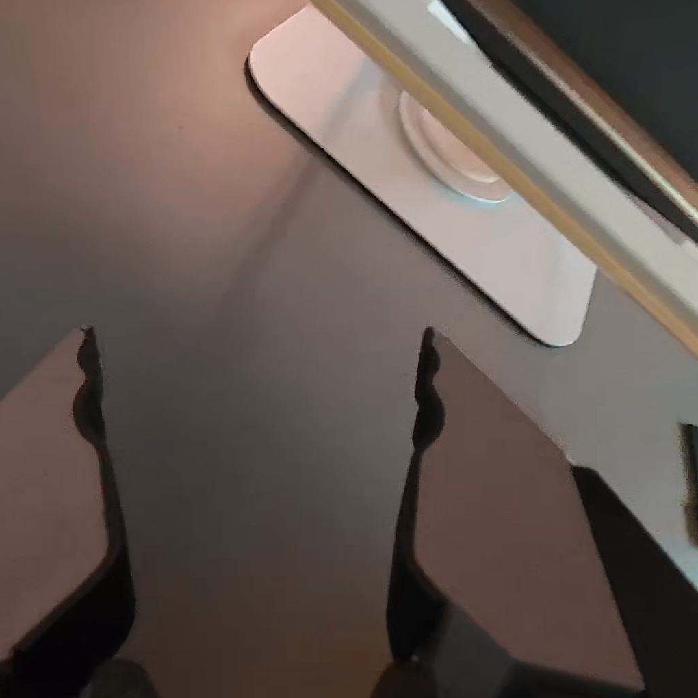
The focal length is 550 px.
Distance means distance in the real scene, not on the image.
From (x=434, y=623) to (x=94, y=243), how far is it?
17.0cm

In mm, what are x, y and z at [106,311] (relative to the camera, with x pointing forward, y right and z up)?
(178, -84, 13)

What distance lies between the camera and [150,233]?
0.660ft

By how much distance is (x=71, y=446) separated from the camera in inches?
3.31

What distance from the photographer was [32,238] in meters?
0.173

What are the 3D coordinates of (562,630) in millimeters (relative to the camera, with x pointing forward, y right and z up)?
(68, 24, -33)

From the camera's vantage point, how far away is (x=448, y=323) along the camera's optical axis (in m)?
0.274

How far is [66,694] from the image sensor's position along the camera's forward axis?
62 millimetres

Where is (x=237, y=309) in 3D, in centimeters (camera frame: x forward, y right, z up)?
(20.9, -4.5, 1.5)

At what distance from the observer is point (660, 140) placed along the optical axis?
20.4 cm

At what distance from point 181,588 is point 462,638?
0.375 ft

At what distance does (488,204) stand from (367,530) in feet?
0.682

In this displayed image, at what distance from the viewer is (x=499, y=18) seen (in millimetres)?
187

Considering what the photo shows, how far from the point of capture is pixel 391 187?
28.9 cm

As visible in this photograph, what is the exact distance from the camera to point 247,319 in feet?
0.688
